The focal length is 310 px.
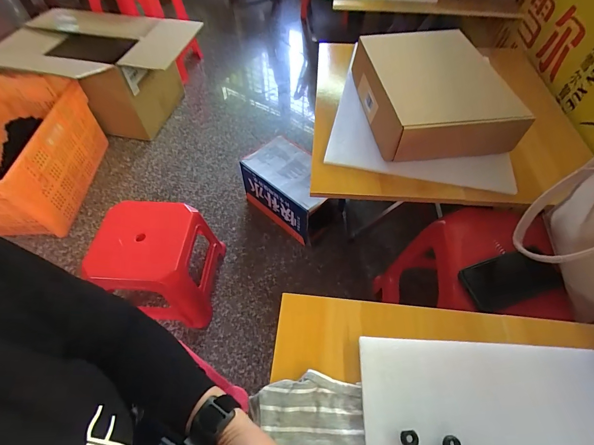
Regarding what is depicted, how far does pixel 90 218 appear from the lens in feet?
3.997

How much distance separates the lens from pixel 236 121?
1581 mm

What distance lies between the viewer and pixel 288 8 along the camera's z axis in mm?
2417

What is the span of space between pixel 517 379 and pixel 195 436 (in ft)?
1.193

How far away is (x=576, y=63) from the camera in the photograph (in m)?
0.801

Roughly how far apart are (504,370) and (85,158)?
1.521 meters

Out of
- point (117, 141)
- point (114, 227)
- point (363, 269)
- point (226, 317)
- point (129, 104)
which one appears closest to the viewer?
point (114, 227)

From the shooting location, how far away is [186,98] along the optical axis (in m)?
1.685

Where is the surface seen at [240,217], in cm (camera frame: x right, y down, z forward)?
(-22.2, -1.9, 121.0)

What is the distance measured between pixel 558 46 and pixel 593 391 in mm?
901

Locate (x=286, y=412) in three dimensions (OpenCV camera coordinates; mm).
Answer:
(-12, 215, 348)

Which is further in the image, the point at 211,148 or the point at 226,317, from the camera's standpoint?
the point at 211,148

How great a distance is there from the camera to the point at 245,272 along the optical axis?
1058 millimetres

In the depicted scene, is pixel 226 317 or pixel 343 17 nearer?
pixel 226 317

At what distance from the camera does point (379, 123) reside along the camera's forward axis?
669mm

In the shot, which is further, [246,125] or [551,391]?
[246,125]

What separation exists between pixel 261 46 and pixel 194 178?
1567mm

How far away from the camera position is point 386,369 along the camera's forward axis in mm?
367

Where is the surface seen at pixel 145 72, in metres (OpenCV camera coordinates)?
(-0.605, -0.603, 1.232)

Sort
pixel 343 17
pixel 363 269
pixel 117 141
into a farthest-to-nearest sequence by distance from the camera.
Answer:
1. pixel 343 17
2. pixel 117 141
3. pixel 363 269

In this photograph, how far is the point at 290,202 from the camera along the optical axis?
1014 mm

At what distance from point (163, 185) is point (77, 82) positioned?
539mm

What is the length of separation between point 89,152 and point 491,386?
1.541 metres
